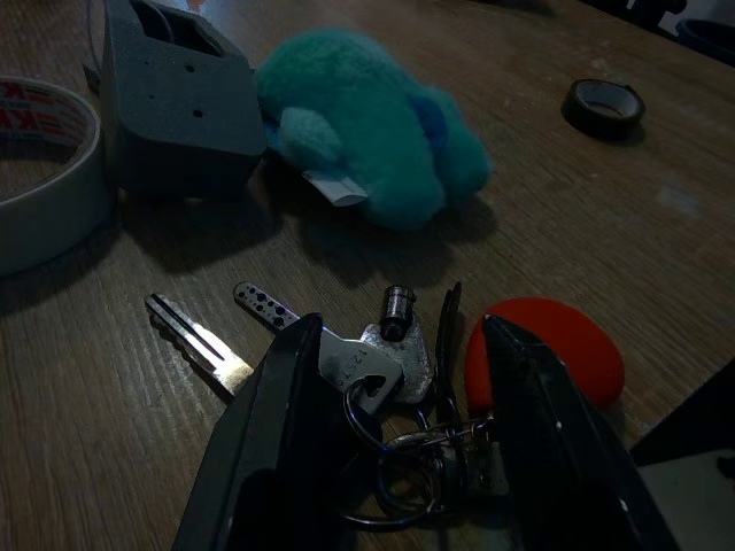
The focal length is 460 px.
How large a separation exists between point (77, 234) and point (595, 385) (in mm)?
163

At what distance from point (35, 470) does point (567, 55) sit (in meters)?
0.38

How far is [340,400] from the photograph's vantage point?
0.12 meters

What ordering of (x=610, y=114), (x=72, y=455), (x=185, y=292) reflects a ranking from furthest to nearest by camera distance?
(x=610, y=114), (x=185, y=292), (x=72, y=455)

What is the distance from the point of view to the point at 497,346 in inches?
4.03

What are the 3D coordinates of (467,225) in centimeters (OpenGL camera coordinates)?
(4.0, 2.2, -18.4)

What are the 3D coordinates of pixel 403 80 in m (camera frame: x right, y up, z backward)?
(0.013, 0.073, -0.167)

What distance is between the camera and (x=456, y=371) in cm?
13.8

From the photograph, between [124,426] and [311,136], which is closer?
[124,426]

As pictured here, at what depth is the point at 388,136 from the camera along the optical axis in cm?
15.4

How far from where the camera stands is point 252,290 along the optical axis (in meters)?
0.15

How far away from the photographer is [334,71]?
0.16 m

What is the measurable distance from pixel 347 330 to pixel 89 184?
0.10 metres

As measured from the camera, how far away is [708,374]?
14.8 centimetres

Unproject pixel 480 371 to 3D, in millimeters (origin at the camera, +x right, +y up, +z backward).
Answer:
(31, -25, -126)

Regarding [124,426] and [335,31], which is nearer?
[124,426]

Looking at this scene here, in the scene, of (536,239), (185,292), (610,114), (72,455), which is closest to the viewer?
(72,455)

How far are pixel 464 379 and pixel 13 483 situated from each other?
0.371 feet

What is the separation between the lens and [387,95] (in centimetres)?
15.8

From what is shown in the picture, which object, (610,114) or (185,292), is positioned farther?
(610,114)

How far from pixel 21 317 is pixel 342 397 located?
9.5 centimetres

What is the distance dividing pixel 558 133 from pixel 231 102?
0.18 m

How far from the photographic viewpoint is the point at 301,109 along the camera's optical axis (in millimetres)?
160
